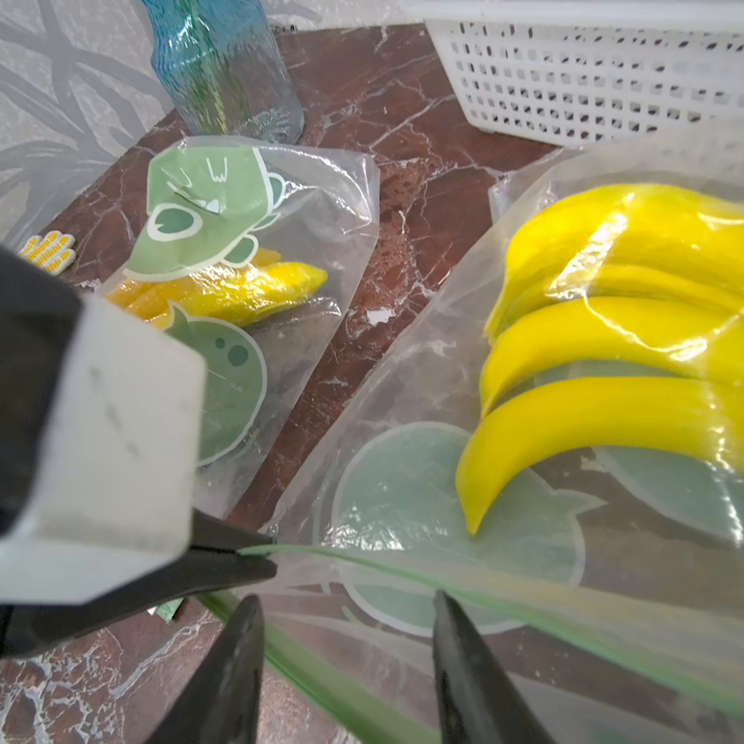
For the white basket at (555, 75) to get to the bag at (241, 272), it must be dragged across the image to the left.
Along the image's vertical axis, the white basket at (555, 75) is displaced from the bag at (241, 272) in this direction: up.
